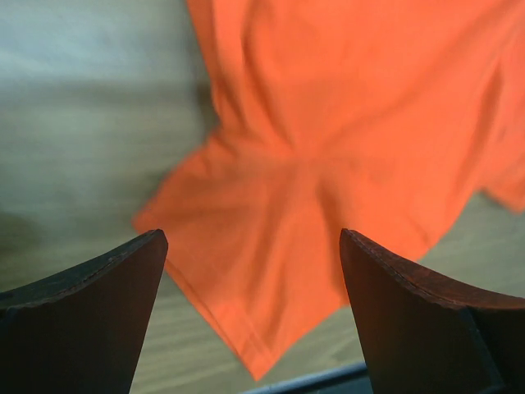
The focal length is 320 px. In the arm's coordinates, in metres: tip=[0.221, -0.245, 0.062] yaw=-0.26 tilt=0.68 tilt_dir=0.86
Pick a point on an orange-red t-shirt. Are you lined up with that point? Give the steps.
Orange-red t-shirt: at (328, 148)
Spot straight below the gripper: (227, 206)
Gap right in the image ≈ 0.067 m
Gap up in the image ≈ 0.032 m
Image right, in the arm's axes = (cos(yaw), sin(yaw)) = (cos(-0.26), sin(-0.26)) = (0.966, -0.257)
Image up, in the arm's axes = (-sin(yaw), cos(yaw)) = (0.257, 0.966)
Move = gap right × image right + gap up × image up = 0.067 × (0.966, -0.257) + 0.032 × (0.257, 0.966) = (0.073, 0.014) m
New position = tip + move = (0.221, -0.245) + (0.073, 0.014) = (0.294, -0.231) m
Length of the move = √(0.073² + 0.014²) = 0.074 m
Lined up (within 0.02 m)? 0.074 ≥ 0.02, so no
